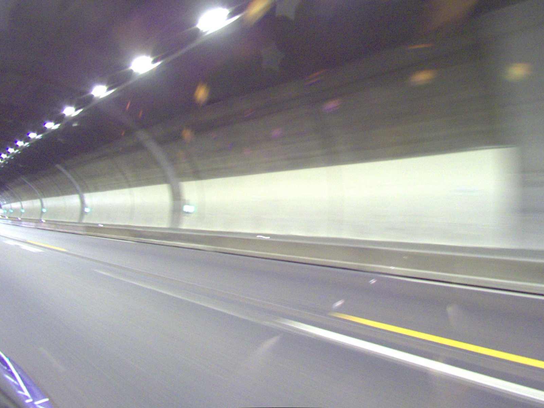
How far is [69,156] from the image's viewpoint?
104ft

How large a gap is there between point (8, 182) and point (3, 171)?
9547 mm

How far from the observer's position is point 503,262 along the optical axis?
5689 millimetres

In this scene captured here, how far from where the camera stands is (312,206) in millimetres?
15123

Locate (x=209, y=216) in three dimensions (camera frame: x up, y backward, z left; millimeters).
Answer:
(-745, -20466, 3714)

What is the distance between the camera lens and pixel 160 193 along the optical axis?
81.3ft

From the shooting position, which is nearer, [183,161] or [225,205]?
[225,205]

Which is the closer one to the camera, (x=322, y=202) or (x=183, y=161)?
(x=322, y=202)

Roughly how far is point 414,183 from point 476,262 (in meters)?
6.40

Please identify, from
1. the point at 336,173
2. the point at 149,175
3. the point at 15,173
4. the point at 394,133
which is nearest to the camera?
the point at 394,133

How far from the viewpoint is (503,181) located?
1012 centimetres

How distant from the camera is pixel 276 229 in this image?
16298 mm

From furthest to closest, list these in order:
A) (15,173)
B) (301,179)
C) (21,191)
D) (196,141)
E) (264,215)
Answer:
(21,191) > (15,173) > (196,141) > (264,215) > (301,179)

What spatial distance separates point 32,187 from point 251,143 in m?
49.4

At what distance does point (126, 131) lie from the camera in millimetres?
22292

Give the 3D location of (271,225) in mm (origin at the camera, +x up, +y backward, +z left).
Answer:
(-1034, -16646, -10)

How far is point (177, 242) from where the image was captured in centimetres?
1276

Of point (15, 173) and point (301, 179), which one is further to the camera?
point (15, 173)

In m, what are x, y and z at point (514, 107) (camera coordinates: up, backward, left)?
(2.66, -9.43, -6.90)

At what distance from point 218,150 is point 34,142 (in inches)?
904

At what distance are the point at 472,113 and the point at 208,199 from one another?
1472cm

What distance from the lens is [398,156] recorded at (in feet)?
40.0

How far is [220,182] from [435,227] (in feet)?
39.6
